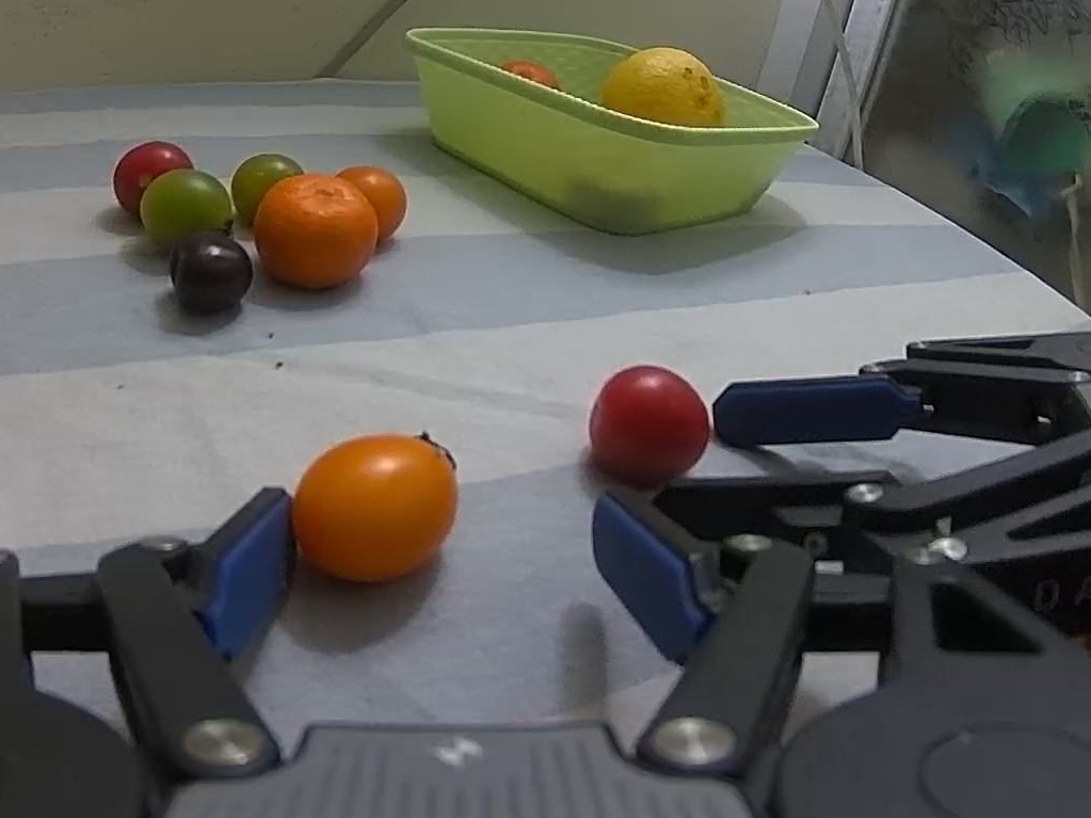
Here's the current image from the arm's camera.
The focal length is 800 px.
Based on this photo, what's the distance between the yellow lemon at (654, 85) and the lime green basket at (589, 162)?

8.5 centimetres

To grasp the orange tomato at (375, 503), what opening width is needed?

3.2 centimetres

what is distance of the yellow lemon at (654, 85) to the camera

37.3 centimetres

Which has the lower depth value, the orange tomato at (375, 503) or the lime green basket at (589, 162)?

The orange tomato

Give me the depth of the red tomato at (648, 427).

18.8 centimetres

